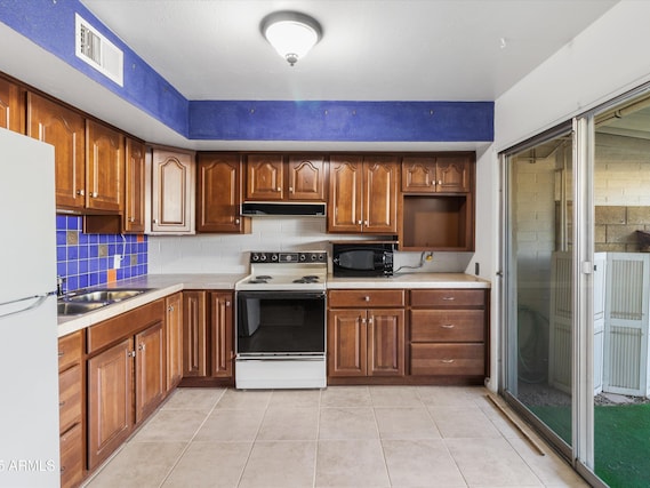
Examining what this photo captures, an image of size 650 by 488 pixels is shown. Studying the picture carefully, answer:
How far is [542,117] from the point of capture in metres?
2.17

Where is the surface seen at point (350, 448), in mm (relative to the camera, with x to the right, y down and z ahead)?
(154, 1235, 2146)

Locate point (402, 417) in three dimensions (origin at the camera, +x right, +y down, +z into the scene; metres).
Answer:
(0.55, 1.22, 2.48)

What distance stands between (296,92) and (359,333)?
6.47 feet

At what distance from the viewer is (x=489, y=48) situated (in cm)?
203

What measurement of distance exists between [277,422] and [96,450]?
104 centimetres

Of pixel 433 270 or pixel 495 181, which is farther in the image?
pixel 433 270

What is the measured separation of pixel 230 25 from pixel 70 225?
1.77 m

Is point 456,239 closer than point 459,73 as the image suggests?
No

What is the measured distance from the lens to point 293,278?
11.0 ft

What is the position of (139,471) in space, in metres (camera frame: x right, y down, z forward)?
(-1.01, 1.24, 1.99)

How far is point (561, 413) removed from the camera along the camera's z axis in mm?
2092

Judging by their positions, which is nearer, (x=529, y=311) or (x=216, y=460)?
(x=216, y=460)

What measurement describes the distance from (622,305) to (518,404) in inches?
47.9

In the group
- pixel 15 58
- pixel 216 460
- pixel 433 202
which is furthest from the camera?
pixel 433 202

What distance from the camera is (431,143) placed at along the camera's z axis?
9.57 feet

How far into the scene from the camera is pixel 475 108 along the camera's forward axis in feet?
9.39

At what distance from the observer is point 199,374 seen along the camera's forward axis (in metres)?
2.95

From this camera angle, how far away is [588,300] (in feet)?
5.97

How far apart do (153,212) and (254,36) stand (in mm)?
1760

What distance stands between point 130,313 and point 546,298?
2.61 m

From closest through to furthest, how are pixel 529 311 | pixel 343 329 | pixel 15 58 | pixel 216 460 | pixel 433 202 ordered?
pixel 15 58
pixel 216 460
pixel 529 311
pixel 343 329
pixel 433 202

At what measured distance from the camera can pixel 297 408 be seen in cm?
265
